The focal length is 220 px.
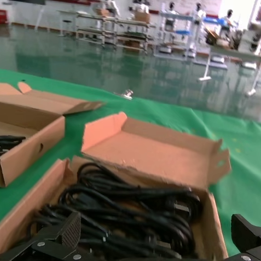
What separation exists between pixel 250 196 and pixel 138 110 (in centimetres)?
39.0

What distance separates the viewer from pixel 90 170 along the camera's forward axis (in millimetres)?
358

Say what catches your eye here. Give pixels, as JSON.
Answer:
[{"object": "cords", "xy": [126, 209]}]

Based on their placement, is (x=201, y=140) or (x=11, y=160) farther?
(x=201, y=140)

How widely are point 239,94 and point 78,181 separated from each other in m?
3.116

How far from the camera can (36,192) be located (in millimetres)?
289

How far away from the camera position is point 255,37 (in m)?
2.450

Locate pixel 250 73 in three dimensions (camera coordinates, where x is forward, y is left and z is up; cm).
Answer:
(387.1, -228.5, 107.3)

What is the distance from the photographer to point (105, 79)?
301.4 centimetres

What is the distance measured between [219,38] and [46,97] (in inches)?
115.57

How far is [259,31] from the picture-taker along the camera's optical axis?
240.8 cm

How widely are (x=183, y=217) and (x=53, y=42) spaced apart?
16.438 feet

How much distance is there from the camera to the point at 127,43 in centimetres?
463.7

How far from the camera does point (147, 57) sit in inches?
169.51

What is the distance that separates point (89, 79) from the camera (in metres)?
2.982

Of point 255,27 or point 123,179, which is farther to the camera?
point 255,27

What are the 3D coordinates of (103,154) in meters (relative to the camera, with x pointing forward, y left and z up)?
(0.407, 0.050, -0.044)

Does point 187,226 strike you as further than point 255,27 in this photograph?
No
